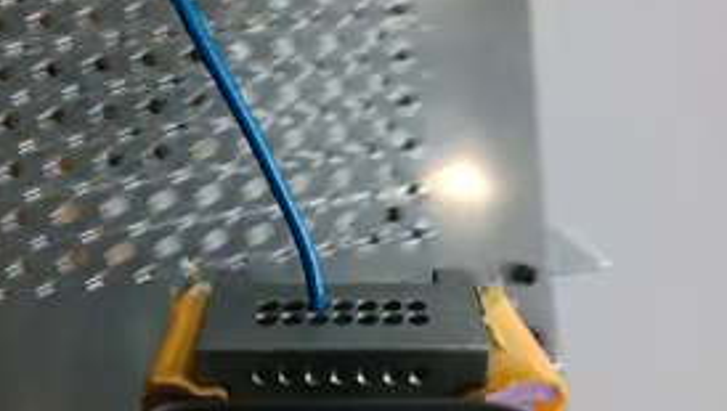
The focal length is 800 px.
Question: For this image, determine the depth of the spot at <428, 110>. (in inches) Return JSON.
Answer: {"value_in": 14.2}

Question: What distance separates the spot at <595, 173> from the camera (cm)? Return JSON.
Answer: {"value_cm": 40.9}

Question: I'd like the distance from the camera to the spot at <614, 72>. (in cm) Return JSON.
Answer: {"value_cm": 40.4}

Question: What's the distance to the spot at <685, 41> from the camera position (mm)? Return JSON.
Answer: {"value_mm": 410}

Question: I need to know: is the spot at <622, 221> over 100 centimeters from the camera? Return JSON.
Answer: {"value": false}

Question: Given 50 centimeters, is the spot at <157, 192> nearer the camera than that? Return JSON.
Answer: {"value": true}

